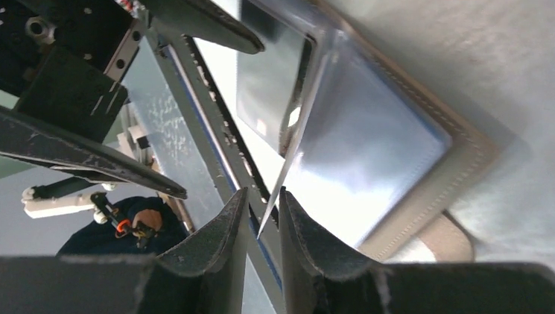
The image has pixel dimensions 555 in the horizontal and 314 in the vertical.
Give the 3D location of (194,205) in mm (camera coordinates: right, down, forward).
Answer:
(-149, 87, 570)

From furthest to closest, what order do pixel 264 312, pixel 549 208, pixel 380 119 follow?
pixel 264 312 > pixel 380 119 > pixel 549 208

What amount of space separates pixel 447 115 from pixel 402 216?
0.049 m

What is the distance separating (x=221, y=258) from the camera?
7.2 cm

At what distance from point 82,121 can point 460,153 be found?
185mm

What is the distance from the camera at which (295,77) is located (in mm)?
162

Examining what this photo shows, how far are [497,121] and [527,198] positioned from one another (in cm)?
2.7

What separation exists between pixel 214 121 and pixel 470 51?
0.259m

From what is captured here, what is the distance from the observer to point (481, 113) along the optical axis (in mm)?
110

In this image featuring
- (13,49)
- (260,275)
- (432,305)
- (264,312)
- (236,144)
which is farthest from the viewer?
(264,312)

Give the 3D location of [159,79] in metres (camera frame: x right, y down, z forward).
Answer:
(-0.168, -0.109, 0.447)

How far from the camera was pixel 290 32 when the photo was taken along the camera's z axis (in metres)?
0.152

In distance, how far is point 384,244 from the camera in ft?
0.529

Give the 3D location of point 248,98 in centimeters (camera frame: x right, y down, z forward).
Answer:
(-1.9, -3.7, 20.7)

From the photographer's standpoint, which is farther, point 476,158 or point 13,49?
point 13,49

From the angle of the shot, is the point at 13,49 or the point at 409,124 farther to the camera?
the point at 13,49

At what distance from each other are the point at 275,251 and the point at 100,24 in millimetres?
241

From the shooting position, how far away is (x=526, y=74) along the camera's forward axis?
0.096 meters

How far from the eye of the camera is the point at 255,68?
185 millimetres

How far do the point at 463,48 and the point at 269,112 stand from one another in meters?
0.109

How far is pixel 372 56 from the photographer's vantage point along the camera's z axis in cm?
13.2

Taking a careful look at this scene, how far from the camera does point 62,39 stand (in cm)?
16.5
